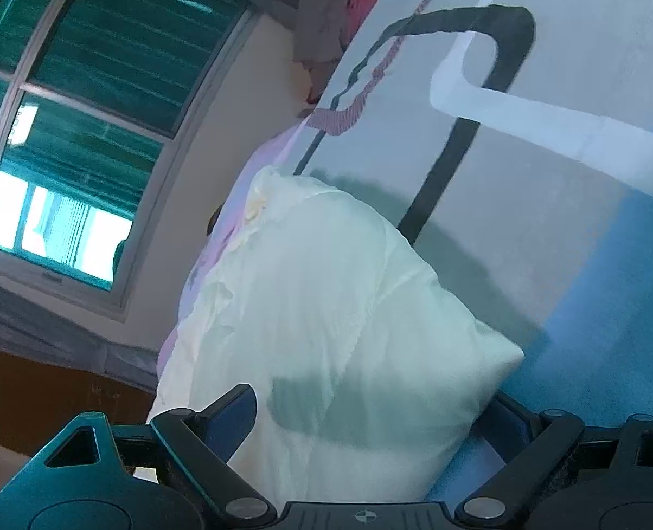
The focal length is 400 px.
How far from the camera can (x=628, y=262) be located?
10.2 cm

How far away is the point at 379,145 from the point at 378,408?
0.21 metres

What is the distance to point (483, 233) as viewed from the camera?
167mm

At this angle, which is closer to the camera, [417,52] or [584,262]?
[584,262]

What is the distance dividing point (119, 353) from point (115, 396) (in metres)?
0.31

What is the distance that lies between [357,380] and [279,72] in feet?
5.72

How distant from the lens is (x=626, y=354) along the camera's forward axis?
0.09m

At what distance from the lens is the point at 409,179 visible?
233 mm

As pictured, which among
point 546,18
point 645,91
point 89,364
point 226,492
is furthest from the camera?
point 89,364

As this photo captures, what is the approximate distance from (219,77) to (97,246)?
96.1 centimetres

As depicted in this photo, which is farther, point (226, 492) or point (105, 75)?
point (105, 75)

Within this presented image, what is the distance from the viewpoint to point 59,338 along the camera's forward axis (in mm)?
1581

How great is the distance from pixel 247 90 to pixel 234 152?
0.28 meters

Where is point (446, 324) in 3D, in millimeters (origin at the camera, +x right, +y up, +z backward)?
(37, -18, -120)

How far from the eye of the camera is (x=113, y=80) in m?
1.47

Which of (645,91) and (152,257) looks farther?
(152,257)

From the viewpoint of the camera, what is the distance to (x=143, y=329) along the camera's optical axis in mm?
1831

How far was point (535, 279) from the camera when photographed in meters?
0.14

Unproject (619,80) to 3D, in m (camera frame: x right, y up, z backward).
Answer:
(0.117, 0.080, -0.120)

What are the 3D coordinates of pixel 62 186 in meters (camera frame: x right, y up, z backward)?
(-1.238, 0.386, -1.566)

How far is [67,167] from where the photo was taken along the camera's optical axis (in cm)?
154.5

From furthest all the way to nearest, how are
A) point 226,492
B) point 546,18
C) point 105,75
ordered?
point 105,75 > point 546,18 > point 226,492

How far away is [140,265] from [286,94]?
1013 mm
